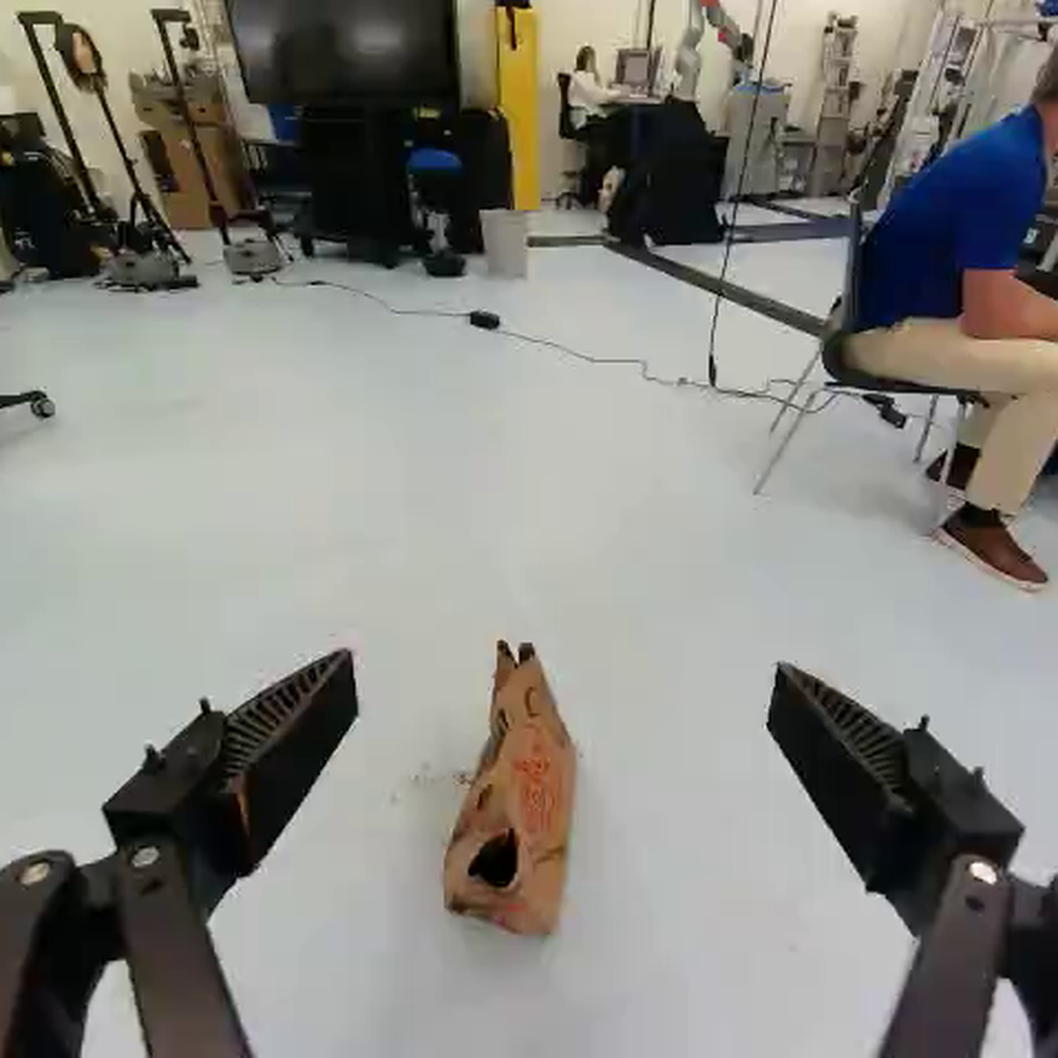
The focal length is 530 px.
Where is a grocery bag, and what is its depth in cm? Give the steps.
Pixel: (535, 794)
Edge pixels: (499, 925), (529, 644)
Size in pixels = sqrt((529 - 499)^2 + (925 - 644)^2) = 283 px
True size: about 42.7 cm
Depth = focal length * true size / size in pixels = 530 * 42.7 / 283 = 80.0 cm
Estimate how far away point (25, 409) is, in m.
2.17
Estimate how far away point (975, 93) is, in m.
5.01
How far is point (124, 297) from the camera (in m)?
3.40
